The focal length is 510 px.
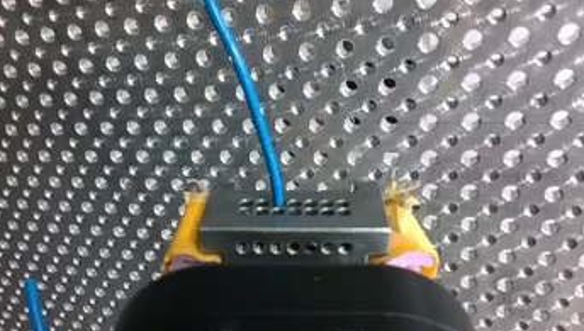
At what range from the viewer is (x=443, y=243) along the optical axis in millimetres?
293

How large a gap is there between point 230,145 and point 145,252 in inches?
4.86

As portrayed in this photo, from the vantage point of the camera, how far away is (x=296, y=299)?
7.7 cm

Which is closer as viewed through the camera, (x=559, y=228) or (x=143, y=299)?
(x=143, y=299)

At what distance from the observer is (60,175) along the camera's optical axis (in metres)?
0.364

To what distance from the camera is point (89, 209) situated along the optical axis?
374 mm

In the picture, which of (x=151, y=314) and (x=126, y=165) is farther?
(x=126, y=165)

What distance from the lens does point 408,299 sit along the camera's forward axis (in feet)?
0.253

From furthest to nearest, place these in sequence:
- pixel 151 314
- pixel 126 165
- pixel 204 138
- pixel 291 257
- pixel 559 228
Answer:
pixel 126 165
pixel 204 138
pixel 559 228
pixel 291 257
pixel 151 314

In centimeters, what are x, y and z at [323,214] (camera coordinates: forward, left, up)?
(11.9, -0.7, -1.2)

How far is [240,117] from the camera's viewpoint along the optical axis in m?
0.297

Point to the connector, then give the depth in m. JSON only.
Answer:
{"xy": [308, 224], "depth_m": 0.114}

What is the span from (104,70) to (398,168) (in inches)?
7.26

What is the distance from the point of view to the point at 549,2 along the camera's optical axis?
0.223 metres

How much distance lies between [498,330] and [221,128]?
209 millimetres

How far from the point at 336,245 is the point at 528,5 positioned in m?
0.171

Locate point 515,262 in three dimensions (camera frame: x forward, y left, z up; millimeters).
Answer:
(284, -125, -54)

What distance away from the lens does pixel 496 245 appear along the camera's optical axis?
0.283 meters
